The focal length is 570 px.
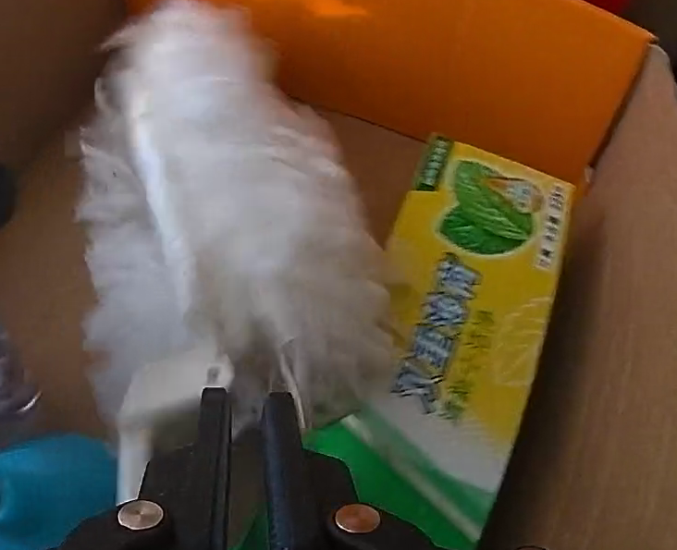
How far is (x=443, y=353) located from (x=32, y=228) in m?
0.170

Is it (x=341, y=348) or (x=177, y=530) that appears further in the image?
(x=341, y=348)

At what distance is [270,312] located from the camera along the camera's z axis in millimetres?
127

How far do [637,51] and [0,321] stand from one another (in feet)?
0.839

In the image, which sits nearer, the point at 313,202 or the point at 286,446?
the point at 286,446

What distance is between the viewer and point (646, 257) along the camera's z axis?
155 millimetres

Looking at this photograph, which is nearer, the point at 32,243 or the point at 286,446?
the point at 286,446

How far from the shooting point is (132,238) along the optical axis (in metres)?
0.158

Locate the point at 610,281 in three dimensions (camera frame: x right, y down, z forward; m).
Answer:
(0.091, 0.003, 0.174)

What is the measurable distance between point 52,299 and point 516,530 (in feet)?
0.596

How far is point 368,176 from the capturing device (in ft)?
0.781

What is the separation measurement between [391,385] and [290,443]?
0.186 ft

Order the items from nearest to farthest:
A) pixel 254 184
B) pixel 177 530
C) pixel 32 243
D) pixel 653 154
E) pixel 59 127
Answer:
pixel 177 530
pixel 254 184
pixel 653 154
pixel 32 243
pixel 59 127

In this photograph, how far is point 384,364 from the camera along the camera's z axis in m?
0.145

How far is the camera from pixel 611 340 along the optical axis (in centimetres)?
15.9

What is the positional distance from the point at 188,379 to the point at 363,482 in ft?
0.162

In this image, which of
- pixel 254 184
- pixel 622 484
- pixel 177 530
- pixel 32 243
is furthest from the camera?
pixel 32 243

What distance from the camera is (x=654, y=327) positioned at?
0.138 metres

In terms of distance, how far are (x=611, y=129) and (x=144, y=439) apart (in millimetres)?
196

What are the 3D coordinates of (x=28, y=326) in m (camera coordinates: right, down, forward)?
(-0.115, 0.020, 0.190)

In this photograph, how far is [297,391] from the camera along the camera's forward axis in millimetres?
125

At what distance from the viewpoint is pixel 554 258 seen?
17.1 centimetres

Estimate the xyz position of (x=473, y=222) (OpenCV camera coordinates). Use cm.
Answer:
(4.3, -1.6, 17.6)
